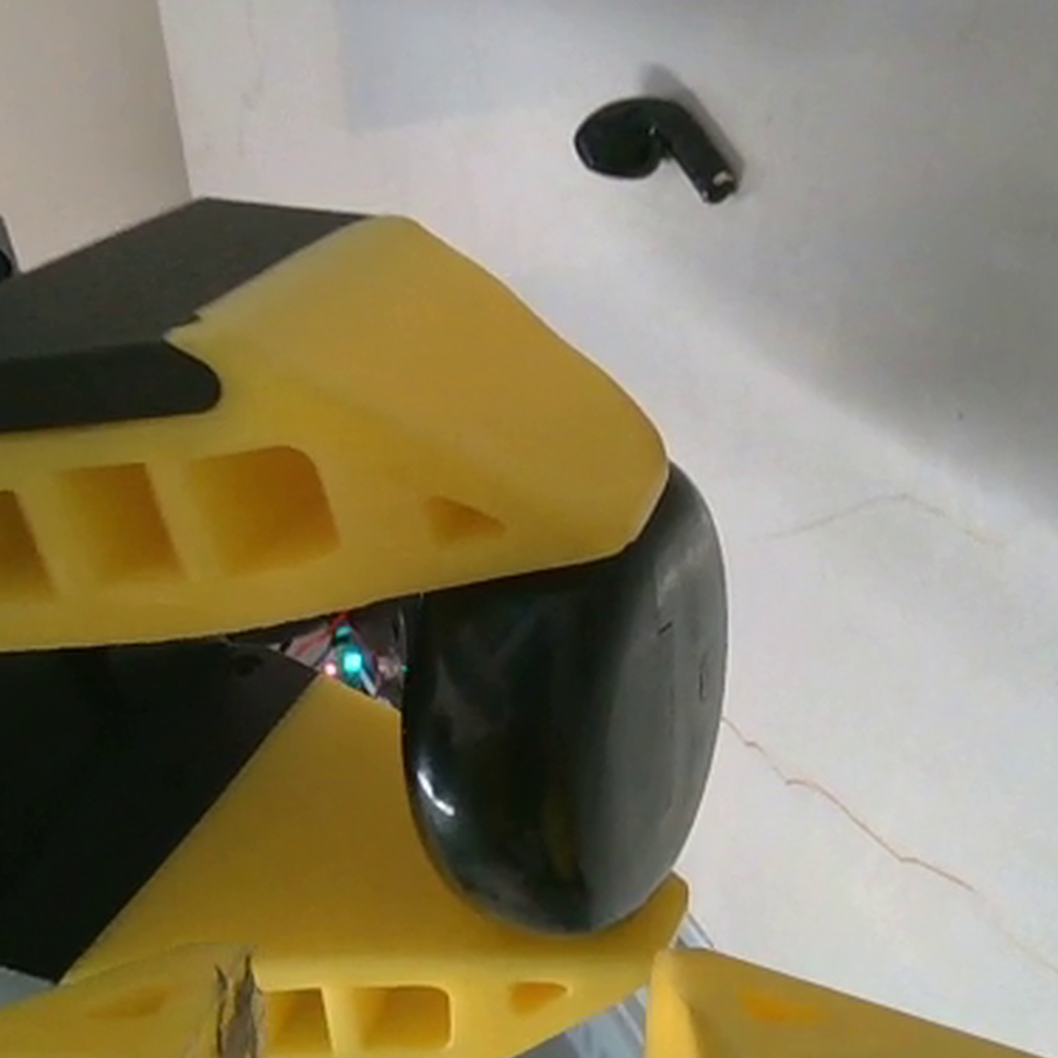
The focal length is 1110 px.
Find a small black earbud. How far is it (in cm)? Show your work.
Position in the image: (622, 145)
Edges: (654, 170), (672, 102)
Size in the image = √((672 − 654)² + (170 − 102)²) = 70 px
Actual size ≈ 1.2 cm
Distance = focal length × actual size ÷ size in the image = 1110 × 1.2 ÷ 70 = 19.0 cm
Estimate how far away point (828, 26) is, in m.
0.16
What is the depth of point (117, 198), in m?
0.70
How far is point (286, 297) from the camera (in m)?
0.09
